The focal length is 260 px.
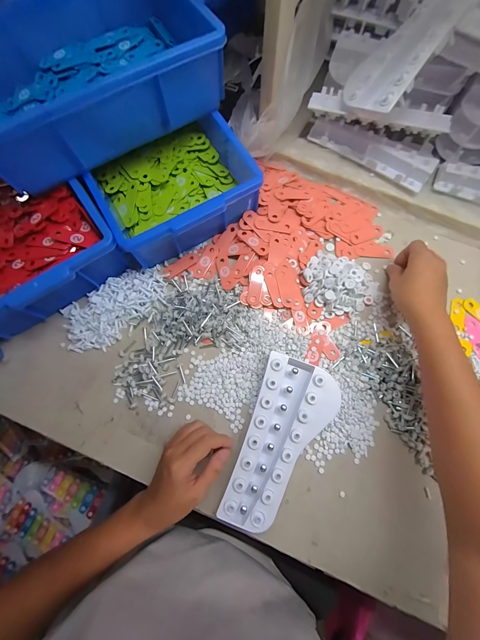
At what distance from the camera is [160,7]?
1.397ft

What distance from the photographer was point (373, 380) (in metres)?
0.391

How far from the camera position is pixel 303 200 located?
47.0 centimetres

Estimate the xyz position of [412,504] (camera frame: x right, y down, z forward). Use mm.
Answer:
(241, 257, 358)

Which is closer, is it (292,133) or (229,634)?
(229,634)

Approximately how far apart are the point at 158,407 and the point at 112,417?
7.1cm

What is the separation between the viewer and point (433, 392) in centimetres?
31.0

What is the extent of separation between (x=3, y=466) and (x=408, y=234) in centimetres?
130.9

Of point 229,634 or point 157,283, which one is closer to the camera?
point 229,634

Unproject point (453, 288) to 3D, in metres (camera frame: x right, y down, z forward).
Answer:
(0.377, -0.056, 0.452)

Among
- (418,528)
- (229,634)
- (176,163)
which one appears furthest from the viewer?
(176,163)

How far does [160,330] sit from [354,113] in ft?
1.594

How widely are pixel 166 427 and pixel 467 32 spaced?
72.4 cm

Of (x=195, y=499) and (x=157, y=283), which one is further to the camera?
(x=157, y=283)

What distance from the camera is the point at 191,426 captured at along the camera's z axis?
1.140 feet

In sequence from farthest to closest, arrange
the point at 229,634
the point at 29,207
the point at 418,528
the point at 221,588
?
the point at 29,207 → the point at 418,528 → the point at 221,588 → the point at 229,634

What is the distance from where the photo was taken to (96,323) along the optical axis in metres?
0.417

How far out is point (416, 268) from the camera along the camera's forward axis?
36.6cm

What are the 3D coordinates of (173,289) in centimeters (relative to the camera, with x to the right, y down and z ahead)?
(-11.7, -5.4, 44.8)

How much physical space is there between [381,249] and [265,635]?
549 millimetres

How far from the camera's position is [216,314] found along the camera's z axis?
0.417 m

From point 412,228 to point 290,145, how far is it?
28.1 centimetres

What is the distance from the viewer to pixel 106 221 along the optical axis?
376 mm
